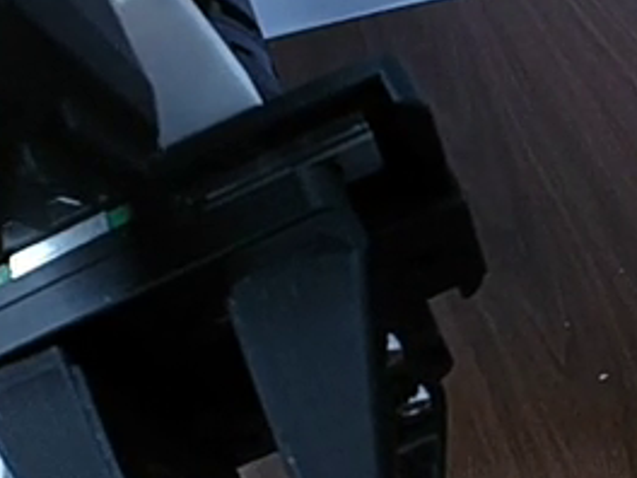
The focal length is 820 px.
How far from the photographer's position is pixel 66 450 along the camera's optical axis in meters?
0.11

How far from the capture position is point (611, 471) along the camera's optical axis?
0.38 meters

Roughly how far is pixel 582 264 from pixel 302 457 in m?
0.39

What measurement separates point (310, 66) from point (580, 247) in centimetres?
26.3

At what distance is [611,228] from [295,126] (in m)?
0.39

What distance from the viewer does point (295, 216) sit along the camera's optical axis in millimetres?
119

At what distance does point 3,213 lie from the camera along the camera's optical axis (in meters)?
0.09

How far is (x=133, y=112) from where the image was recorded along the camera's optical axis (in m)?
0.09

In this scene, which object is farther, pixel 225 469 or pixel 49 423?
pixel 225 469

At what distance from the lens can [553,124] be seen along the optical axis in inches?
21.08

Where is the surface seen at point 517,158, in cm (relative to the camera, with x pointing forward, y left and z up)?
(52.1, -13.0, 5.2)

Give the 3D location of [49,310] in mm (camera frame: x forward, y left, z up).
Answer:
(123, 42, -11)

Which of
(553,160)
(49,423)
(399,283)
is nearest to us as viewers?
(49,423)

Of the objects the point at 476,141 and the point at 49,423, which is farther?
the point at 476,141

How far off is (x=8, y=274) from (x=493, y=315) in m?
0.36

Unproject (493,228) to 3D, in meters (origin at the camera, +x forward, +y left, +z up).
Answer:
(0.488, -0.106, 0.006)

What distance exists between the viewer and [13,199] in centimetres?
9.2

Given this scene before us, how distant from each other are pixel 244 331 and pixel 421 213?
3.9 centimetres

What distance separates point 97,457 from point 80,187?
1.56 inches

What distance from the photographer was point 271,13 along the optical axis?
0.69 metres

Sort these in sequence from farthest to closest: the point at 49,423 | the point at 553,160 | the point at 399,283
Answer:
1. the point at 553,160
2. the point at 399,283
3. the point at 49,423

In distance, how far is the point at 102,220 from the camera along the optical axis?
0.423 ft

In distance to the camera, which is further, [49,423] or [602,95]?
[602,95]
